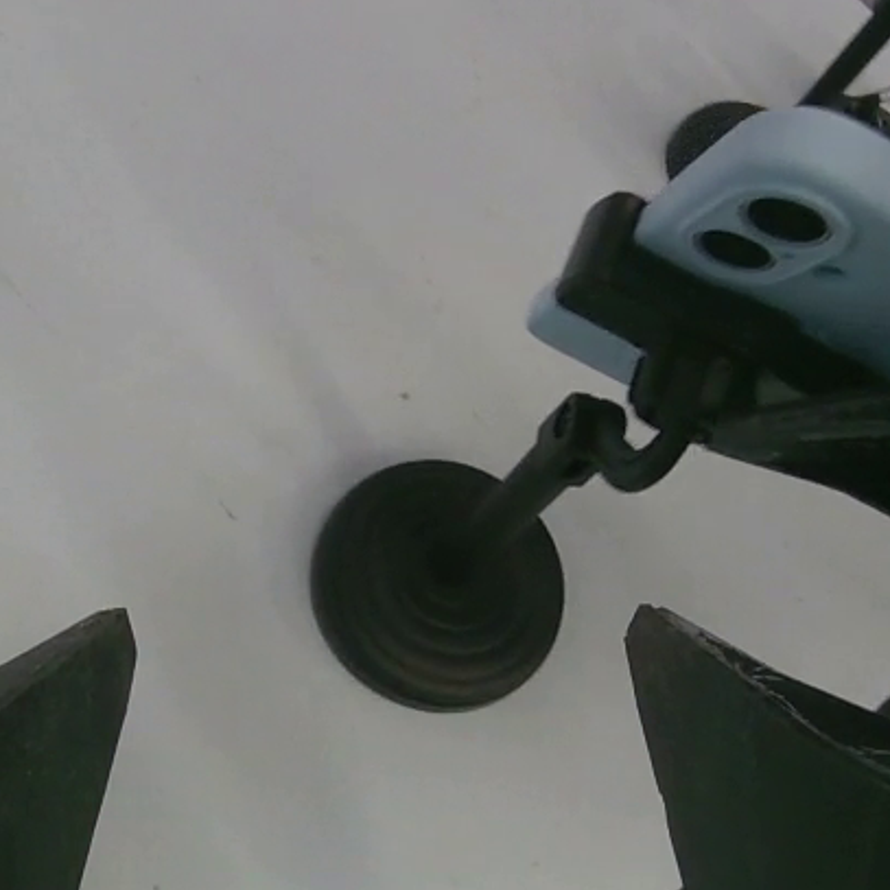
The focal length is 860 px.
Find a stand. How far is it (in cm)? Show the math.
Pixel: (440, 587)
Opposite edges: (390, 468), (563, 584)
Size in the image = √((563 - 390)² + (584 - 468)²) = 208 px
Real size ≈ 9.3 cm
Distance from the camera = focal length · real size / size in the image = 860 · 9.3 / 208 = 38.5 cm
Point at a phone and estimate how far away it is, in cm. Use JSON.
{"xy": [862, 243], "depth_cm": 15.0}
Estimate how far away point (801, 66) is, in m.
0.602
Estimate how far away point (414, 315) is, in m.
0.436
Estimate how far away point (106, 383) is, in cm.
38.1
